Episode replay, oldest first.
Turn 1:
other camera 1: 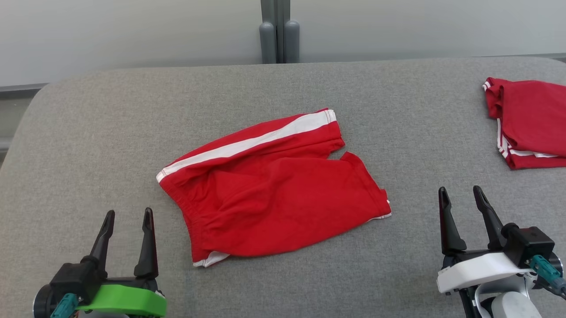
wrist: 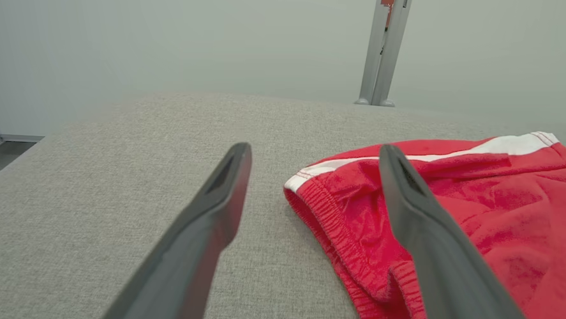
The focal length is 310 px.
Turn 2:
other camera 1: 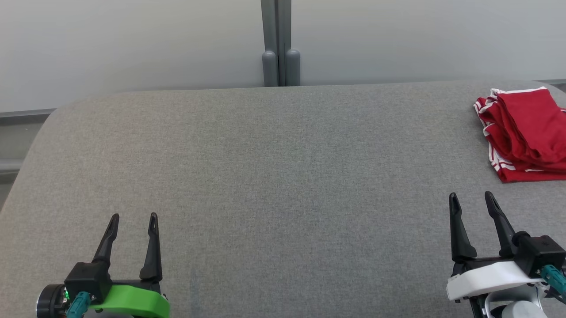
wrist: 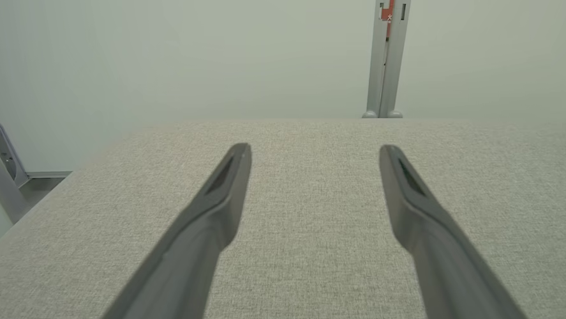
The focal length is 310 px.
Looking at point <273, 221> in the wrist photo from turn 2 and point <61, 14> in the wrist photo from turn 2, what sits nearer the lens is point <273, 221> in the wrist photo from turn 2.
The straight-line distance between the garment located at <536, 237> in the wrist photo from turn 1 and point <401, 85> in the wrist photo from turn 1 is 62.0cm.
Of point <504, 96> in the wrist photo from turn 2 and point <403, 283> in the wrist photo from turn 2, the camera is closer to point <403, 283> in the wrist photo from turn 2.
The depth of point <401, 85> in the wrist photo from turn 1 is 74.1cm.
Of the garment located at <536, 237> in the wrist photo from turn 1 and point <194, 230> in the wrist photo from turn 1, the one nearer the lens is point <194, 230> in the wrist photo from turn 1.
